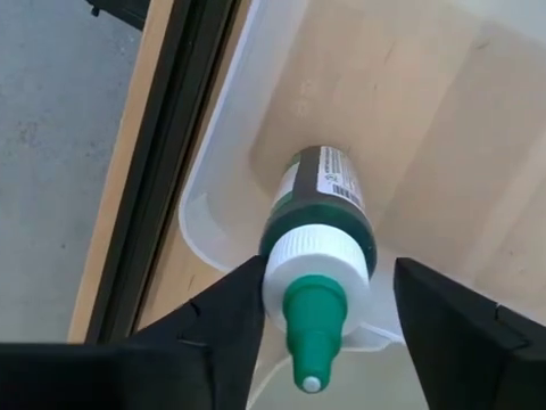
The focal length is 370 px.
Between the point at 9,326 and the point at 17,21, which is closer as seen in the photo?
the point at 17,21

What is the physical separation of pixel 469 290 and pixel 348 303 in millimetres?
27

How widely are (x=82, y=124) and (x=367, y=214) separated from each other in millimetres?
1093

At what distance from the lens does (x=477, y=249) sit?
0.177 meters

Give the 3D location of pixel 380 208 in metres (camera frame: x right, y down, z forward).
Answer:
(0.052, 0.002, 0.176)

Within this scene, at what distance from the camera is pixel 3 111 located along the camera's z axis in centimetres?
109.1

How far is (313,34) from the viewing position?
15.6cm

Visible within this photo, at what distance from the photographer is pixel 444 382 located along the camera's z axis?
74 mm

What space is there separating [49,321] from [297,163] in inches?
57.19

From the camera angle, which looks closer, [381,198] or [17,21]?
[381,198]

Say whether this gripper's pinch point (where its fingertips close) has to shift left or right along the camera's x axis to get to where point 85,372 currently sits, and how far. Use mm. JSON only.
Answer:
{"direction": "left", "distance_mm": 35}

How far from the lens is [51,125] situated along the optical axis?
108.6 centimetres

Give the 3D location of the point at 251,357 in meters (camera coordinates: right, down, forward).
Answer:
(-0.005, 0.036, 0.086)

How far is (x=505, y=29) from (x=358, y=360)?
0.175 m

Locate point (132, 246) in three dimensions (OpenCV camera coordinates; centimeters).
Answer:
(-6.6, 2.0, 17.8)

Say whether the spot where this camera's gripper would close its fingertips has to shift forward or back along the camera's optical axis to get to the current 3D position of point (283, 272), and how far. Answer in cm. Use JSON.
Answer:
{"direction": "back", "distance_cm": 2.4}

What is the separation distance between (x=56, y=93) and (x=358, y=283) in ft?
3.932

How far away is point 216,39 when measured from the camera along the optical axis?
155 millimetres

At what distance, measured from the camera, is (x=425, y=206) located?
0.173 meters

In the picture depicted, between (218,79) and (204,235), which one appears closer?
(218,79)

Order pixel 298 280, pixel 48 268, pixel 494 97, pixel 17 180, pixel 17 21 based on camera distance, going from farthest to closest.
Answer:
pixel 48 268, pixel 17 180, pixel 17 21, pixel 494 97, pixel 298 280

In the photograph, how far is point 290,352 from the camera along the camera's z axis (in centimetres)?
7.6

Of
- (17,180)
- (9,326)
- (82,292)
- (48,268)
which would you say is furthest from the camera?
(9,326)

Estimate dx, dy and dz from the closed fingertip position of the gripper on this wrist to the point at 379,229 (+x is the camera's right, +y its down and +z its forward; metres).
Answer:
(0.036, -0.008, 0.071)

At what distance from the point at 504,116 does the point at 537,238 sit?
0.063 m

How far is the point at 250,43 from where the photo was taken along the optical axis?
6.24 inches

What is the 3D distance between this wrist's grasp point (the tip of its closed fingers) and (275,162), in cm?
7.9
